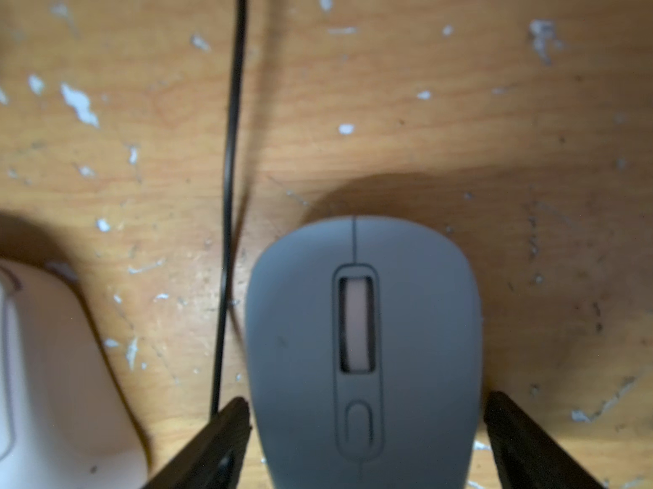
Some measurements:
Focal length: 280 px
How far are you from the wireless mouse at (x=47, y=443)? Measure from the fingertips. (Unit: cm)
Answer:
9.6 cm.
